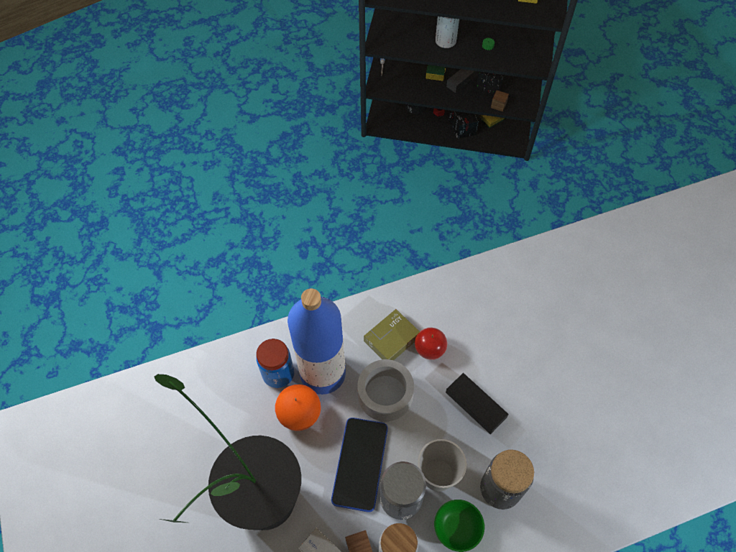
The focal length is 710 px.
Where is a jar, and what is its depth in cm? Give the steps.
Position in the image: (274, 363)
Edges: (258, 367), (291, 359)
Size in the image = √((291 − 258)² + (367 − 359)²) = 34 px
Actual size ≈ 6.0 cm
Distance = focal length × actual size ÷ size in the image = 710 × 6.0 ÷ 34 = 125.3 cm
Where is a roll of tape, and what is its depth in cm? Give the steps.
Position in the image: (389, 371)
Edges: (385, 359), (385, 420)
Size in the image = 420 − 359 = 61 px
Actual size ≈ 11.2 cm
Distance = focal length × actual size ÷ size in the image = 710 × 11.2 ÷ 61 = 130.4 cm
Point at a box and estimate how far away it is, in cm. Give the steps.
Position in the image: (391, 336)
Edges: (375, 352), (408, 320)
Size in the image = √((408 − 375)² + (352 − 320)²) = 46 px
Actual size ≈ 9.2 cm
Distance = focal length × actual size ÷ size in the image = 710 × 9.2 ÷ 46 = 142.0 cm
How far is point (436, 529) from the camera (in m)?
1.20
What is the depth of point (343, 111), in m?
2.63
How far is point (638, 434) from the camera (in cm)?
130.5
